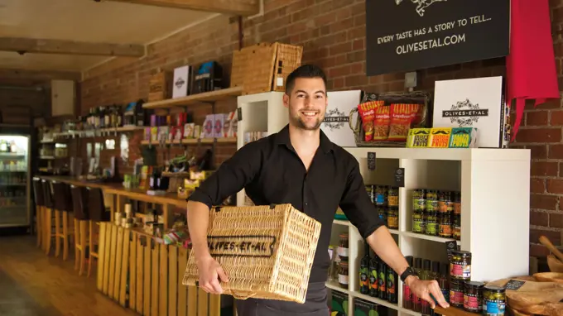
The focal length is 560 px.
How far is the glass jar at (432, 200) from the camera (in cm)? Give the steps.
Edge pixels: (432, 189), (431, 211)
Real span ≈ 10.5 cm
Apparent span = √((432 − 431)² + (211 − 189)²) = 22 px
Distance from the camera = focal length × real span ÷ apparent span = 560 × 10.5 ÷ 22 = 267.3 cm
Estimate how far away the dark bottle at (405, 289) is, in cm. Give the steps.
Edge pixels: (408, 255), (408, 308)
Real span ≈ 26.3 cm
Apparent span = 308 − 255 = 53 px
Distance from the camera = focal length × real span ÷ apparent span = 560 × 26.3 ÷ 53 = 277.9 cm
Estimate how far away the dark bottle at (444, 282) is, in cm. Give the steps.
Edge pixels: (446, 263), (446, 300)
Real span ≈ 17.6 cm
Apparent span = 300 − 263 = 37 px
Distance from the camera = focal length × real span ÷ apparent span = 560 × 17.6 ÷ 37 = 266.4 cm
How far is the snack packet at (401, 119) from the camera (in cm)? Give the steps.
Edge pixels: (403, 103), (403, 140)
Real span ≈ 19.5 cm
Apparent span = 140 − 103 = 37 px
Distance from the camera = focal length × real span ÷ apparent span = 560 × 19.5 ÷ 37 = 295.1 cm
